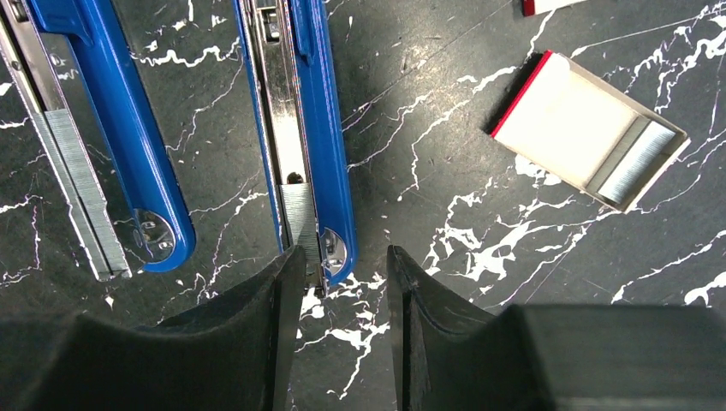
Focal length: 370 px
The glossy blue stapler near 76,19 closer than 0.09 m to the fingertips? no
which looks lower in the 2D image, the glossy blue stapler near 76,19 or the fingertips the fingertips
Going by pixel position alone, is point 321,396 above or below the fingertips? below
